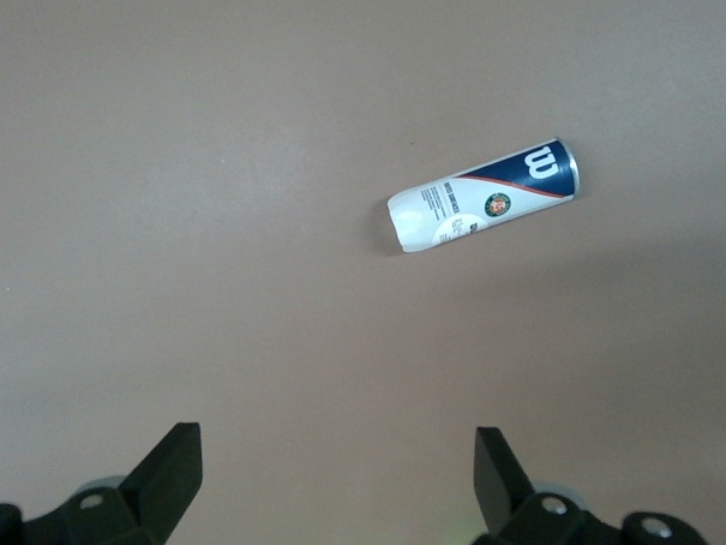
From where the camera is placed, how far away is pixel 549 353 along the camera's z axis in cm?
62.1

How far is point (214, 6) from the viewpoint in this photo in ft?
1.890

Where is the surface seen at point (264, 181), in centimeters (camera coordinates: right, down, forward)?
(-12.8, -11.8, 61.0)

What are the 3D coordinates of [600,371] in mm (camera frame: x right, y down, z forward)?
(321, 134, 619)

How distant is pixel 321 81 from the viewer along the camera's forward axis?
582 mm

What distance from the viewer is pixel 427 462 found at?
2.175 feet

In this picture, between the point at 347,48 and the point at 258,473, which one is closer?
the point at 347,48

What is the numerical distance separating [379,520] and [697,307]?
531 millimetres

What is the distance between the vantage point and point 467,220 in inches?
20.89

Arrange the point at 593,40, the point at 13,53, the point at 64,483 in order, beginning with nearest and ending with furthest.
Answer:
the point at 593,40, the point at 13,53, the point at 64,483

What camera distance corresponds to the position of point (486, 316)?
2.029ft

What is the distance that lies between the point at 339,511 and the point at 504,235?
0.469m

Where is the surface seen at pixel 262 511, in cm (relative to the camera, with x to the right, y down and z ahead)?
(-15.3, 36.3, 69.9)

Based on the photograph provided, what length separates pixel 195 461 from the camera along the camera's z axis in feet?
0.482

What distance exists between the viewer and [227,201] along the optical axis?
0.618m

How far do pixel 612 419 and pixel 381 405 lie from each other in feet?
1.049

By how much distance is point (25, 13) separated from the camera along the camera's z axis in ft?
1.950

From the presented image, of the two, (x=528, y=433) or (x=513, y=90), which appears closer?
(x=513, y=90)

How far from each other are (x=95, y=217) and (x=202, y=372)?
258mm

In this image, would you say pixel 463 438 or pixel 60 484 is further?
pixel 60 484

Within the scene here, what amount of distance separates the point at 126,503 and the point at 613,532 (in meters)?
0.110

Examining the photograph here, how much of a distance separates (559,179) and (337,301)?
313 millimetres

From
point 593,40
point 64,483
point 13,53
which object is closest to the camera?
point 593,40
